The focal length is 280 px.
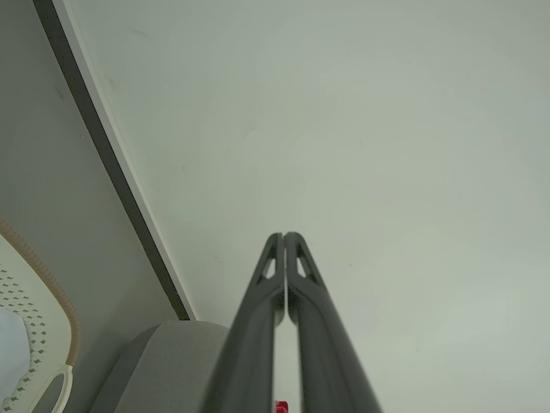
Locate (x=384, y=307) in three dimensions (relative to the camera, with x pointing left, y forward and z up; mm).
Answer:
(-349, 872, -320)

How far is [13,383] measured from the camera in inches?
14.39

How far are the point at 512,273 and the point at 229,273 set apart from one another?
0.824 m

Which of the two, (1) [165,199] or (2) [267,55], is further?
(1) [165,199]

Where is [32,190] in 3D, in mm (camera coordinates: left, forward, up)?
(450, 511, 30)

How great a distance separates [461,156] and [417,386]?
996 millimetres

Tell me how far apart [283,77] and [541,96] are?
0.517 m

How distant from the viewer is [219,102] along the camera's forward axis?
1.965 ft

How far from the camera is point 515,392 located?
1.063 metres

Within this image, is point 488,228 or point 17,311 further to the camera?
point 488,228

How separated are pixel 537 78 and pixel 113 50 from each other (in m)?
0.836

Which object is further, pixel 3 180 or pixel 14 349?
pixel 3 180

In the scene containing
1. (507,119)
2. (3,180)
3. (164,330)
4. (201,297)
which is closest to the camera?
(3,180)

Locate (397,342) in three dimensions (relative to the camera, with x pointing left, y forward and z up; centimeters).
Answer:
(-43.3, 95.8, -48.2)

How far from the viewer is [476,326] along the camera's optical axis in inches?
34.77

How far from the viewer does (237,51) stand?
54.9cm

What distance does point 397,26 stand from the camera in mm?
507

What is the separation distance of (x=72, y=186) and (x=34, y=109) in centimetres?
16.0

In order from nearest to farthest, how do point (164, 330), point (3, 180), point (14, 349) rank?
1. point (14, 349)
2. point (3, 180)
3. point (164, 330)

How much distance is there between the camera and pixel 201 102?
0.603 meters

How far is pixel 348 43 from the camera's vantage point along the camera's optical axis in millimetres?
527

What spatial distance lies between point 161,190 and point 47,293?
1.250 ft

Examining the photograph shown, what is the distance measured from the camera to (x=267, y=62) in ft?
1.820
